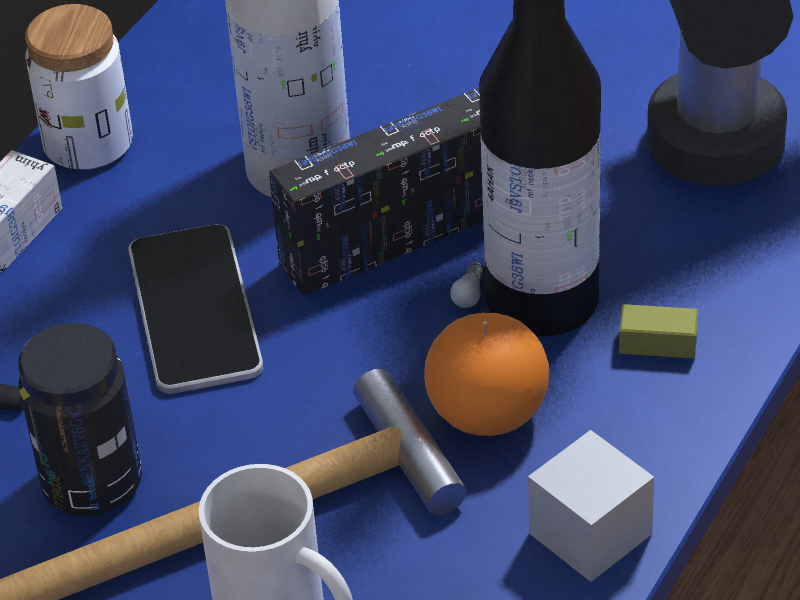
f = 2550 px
How far is the box at (379, 194) from me, looking through this camera? -> around 171 cm
Check whether the jar at (79, 419) lies at a greater depth than pixel (770, 155). -> no
From this vantage point, how far off is the bulb at (468, 286)? -> around 170 cm
Where along the depth axis is pixel (796, 477), counting from the camera? -> around 250 cm
